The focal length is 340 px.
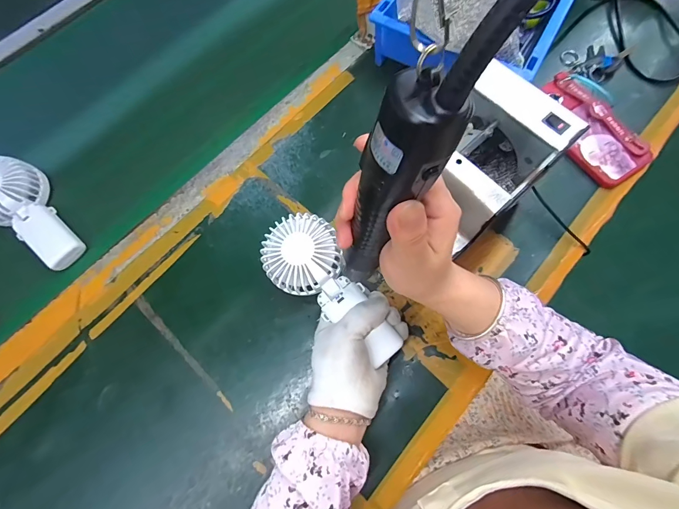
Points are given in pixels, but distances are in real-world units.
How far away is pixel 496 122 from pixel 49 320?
0.54m

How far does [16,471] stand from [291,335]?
313mm

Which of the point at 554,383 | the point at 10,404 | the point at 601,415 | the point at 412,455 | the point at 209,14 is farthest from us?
the point at 209,14

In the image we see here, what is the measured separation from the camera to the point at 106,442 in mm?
371

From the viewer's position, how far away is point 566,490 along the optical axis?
210 millimetres

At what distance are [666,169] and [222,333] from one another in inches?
71.33

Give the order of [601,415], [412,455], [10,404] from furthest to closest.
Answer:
1. [10,404]
2. [412,455]
3. [601,415]

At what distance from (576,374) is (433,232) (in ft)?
0.71

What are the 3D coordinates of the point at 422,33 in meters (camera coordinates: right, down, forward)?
(0.099, -0.266, 0.400)

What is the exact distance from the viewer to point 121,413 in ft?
1.25

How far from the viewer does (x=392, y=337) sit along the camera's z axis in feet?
1.15

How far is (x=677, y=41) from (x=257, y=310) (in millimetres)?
692

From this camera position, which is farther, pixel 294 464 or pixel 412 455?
pixel 412 455

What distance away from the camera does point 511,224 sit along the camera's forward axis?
424 mm

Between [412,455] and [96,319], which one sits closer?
[412,455]

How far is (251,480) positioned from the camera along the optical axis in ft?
1.18

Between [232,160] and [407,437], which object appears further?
[232,160]

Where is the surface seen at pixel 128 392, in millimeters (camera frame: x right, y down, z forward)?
(-234, 153, 388)

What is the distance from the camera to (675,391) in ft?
0.84

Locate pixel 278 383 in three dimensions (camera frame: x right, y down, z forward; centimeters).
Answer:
(-6.7, 14.3, 38.5)

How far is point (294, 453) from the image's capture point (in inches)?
11.79

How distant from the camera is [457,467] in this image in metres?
0.37

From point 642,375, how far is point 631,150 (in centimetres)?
30.1
